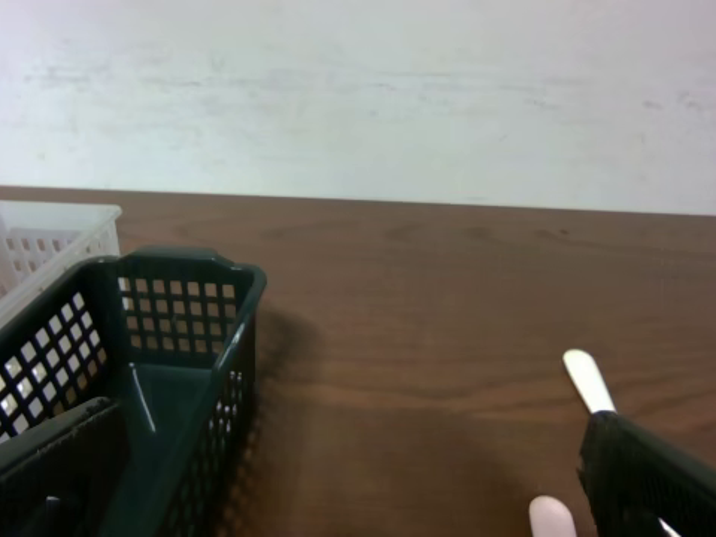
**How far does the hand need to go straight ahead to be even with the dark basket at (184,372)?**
21.2 cm

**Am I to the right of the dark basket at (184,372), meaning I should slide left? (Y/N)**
Y

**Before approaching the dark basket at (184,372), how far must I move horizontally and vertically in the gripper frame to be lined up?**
12.1 cm left / 14.2 cm down

